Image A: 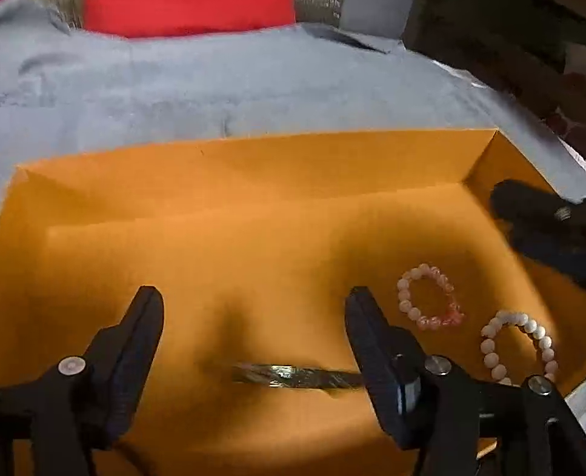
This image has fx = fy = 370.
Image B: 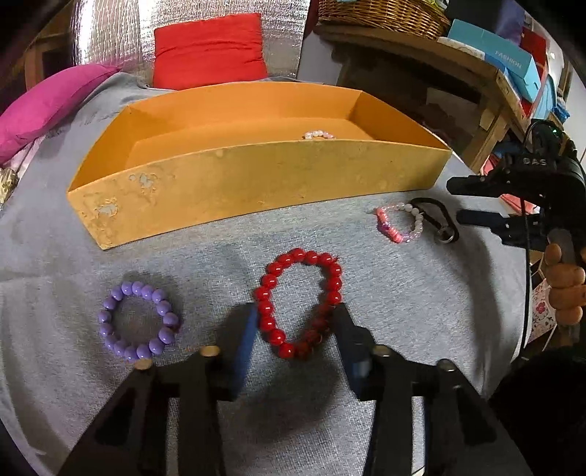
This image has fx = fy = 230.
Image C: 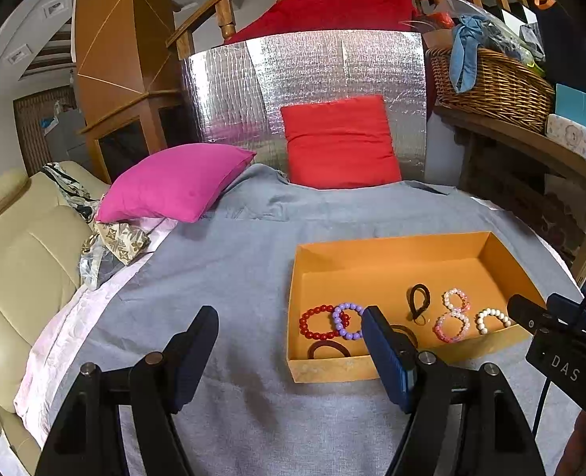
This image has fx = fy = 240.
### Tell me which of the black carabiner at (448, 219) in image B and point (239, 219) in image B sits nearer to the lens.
point (239, 219) in image B

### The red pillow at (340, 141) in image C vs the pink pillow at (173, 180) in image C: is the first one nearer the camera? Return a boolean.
false

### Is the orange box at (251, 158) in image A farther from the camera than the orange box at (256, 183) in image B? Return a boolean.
true

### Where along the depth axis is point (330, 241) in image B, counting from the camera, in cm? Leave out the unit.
16.6

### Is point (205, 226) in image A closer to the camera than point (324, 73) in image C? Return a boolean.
true

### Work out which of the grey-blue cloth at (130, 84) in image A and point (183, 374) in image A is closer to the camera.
point (183, 374) in image A

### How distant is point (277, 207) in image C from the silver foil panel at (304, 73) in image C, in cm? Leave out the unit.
61.3

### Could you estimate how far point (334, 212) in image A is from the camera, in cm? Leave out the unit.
26.8

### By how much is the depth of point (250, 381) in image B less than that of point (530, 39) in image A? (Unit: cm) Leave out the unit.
54.1

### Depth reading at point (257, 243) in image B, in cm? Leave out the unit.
15.6

